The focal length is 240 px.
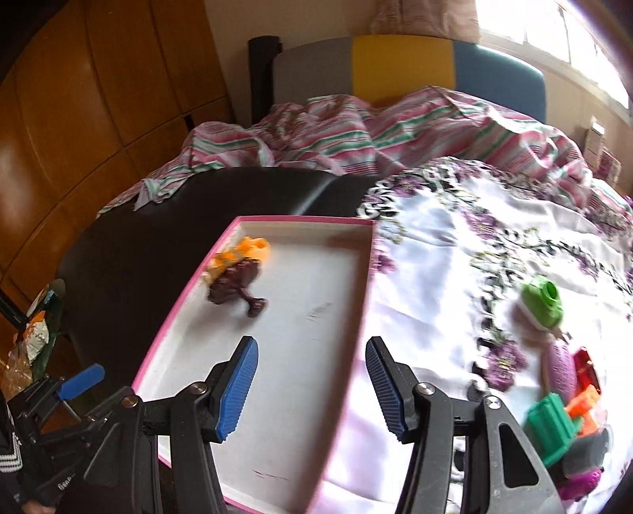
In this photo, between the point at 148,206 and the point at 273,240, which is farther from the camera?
the point at 148,206

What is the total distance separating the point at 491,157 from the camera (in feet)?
1.214

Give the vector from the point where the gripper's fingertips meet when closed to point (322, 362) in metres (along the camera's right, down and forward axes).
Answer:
(0.009, 0.037, 0.070)

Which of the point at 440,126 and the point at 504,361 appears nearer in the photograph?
the point at 504,361

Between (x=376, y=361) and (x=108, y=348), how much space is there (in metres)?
0.363

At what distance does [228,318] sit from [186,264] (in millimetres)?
145

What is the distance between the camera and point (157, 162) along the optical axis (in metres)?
0.925

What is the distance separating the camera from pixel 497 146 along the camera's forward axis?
0.350 metres

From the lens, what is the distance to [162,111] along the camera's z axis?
82.3 centimetres

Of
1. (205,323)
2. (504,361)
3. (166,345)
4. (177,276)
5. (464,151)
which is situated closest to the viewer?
(504,361)

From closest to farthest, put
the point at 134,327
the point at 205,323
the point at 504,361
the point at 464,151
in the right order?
the point at 504,361, the point at 205,323, the point at 134,327, the point at 464,151

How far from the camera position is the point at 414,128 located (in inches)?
20.17

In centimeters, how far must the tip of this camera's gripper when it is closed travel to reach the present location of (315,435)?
9.1

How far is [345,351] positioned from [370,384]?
0.037 metres

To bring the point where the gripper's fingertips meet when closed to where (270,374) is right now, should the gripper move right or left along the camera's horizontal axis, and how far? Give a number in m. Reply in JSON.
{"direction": "left", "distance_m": 0.037}

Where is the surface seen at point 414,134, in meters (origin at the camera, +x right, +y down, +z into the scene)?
(0.269, -0.370, 0.511)

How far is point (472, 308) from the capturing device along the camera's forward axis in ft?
0.702

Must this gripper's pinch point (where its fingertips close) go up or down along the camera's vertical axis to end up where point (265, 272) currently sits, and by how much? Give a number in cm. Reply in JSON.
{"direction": "up", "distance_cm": 4.1}

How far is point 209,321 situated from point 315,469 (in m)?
0.185

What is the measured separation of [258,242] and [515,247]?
0.353 metres

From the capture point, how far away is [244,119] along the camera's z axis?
4.098ft

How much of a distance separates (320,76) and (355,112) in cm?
35.4

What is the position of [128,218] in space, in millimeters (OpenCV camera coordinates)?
(-513, -165, 530)

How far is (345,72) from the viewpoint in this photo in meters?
0.663

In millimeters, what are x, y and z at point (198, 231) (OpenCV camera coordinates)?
(-194, -77, 385)

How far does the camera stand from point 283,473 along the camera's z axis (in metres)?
0.140
